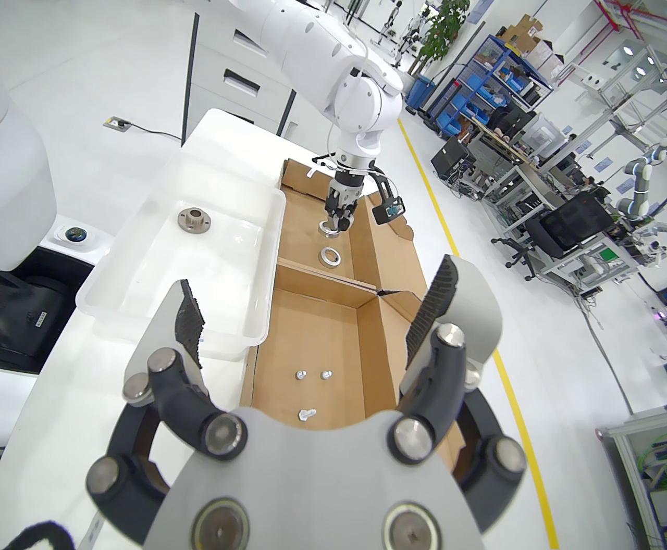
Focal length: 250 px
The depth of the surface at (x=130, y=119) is 57.7 inches.
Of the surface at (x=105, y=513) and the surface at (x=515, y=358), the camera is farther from the surface at (x=515, y=358).
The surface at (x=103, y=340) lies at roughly 12.0 inches from the camera.
